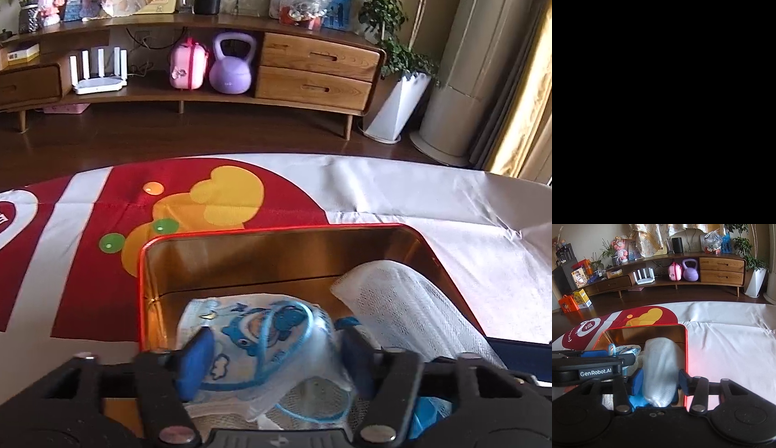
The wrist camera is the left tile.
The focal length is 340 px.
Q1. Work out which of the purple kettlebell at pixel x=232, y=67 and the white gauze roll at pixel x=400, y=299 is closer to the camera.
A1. white gauze roll

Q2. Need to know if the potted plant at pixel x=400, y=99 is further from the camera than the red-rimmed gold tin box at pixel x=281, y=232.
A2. Yep

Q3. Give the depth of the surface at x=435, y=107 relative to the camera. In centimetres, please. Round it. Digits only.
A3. 150

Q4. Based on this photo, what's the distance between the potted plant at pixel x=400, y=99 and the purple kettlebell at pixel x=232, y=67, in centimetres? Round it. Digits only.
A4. 74

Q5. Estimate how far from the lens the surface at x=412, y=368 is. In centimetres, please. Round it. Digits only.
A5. 8

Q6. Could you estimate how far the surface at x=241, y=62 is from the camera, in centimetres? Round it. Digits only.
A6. 125

